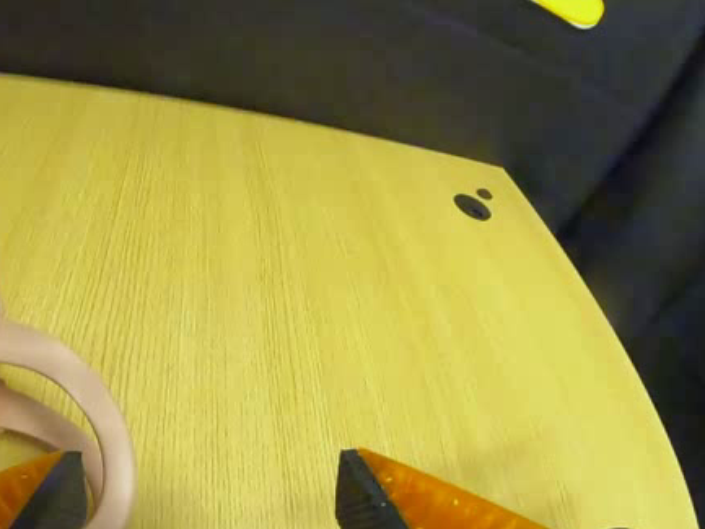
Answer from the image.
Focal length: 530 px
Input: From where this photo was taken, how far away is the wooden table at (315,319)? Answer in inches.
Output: roughly 17.2 inches
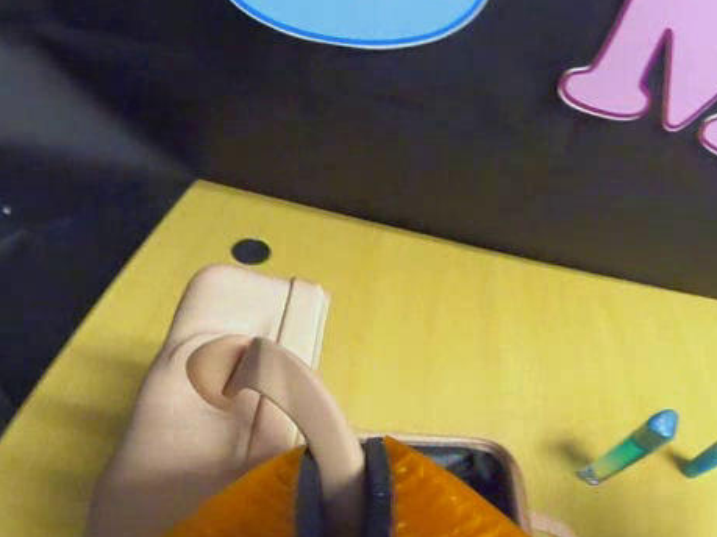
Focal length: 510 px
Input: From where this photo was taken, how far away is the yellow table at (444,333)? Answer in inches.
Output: roughly 25.6 inches
